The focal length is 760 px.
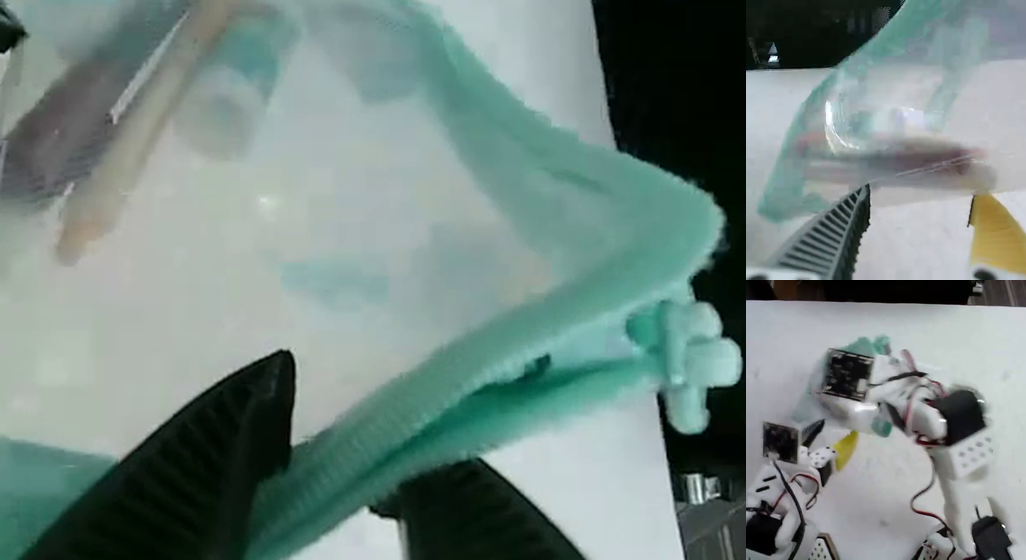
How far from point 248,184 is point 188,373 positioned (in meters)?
0.081

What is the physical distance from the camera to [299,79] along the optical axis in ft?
1.073

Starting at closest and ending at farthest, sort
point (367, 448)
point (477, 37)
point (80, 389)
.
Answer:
1. point (367, 448)
2. point (80, 389)
3. point (477, 37)

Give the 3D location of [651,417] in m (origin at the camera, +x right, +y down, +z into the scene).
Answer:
(0.170, 0.084, 0.473)

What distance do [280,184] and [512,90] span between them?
15.7cm

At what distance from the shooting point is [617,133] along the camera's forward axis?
1.500 ft

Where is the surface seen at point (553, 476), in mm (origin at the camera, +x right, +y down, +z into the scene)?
(102, 111, 435)

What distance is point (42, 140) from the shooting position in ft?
0.932

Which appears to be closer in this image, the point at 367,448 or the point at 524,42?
the point at 367,448

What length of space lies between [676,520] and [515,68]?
0.298 meters

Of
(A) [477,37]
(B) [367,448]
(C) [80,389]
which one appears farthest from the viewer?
(A) [477,37]

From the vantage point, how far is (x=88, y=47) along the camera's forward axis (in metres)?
0.292

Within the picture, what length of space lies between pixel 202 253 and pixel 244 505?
21.1 centimetres

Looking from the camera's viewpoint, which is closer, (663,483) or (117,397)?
(117,397)

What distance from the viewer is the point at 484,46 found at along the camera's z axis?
0.401 meters

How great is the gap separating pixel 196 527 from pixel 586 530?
1.311ft

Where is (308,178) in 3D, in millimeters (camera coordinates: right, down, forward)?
(-28, -44, 327)

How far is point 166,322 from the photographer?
29.8cm

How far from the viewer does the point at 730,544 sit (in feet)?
5.754

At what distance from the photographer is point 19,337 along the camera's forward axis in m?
0.275

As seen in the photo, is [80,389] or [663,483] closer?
[80,389]

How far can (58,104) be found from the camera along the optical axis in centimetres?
28.5

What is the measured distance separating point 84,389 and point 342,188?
0.134 metres
